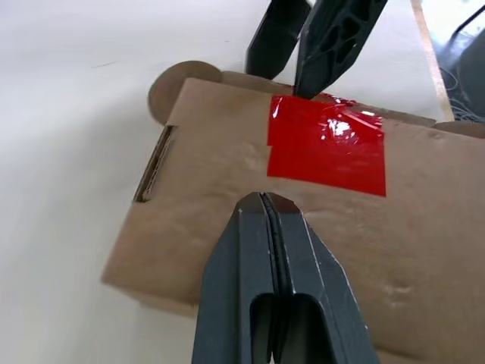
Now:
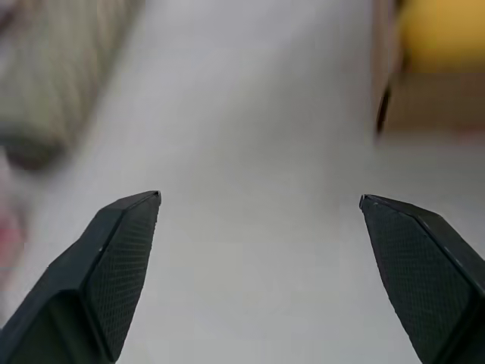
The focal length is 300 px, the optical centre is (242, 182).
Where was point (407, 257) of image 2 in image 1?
on the gripper
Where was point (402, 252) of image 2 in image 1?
on the gripper
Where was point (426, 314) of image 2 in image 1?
on the gripper
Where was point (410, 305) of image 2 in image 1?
on the gripper
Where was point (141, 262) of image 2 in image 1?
on the gripper
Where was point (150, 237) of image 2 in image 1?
on the gripper
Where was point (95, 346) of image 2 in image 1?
on the gripper
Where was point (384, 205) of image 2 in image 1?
on the gripper
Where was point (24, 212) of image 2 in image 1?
out of view
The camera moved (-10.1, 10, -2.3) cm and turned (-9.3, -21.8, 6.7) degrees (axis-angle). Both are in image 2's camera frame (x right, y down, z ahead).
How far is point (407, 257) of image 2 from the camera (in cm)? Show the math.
Match in image 1: it moves with the camera, so can't triangulate
Estimated depth ≈ 7.6 cm
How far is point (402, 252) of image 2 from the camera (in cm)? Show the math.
Match in image 1: it moves with the camera, so can't triangulate
Estimated depth ≈ 7.8 cm
